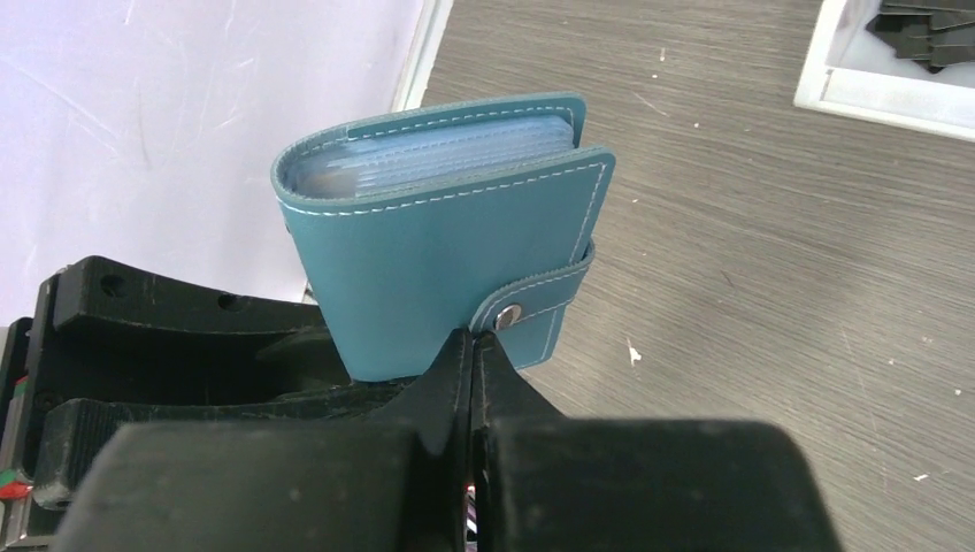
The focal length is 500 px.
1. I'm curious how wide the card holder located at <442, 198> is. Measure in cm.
7.1
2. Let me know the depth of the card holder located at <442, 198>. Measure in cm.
10.2
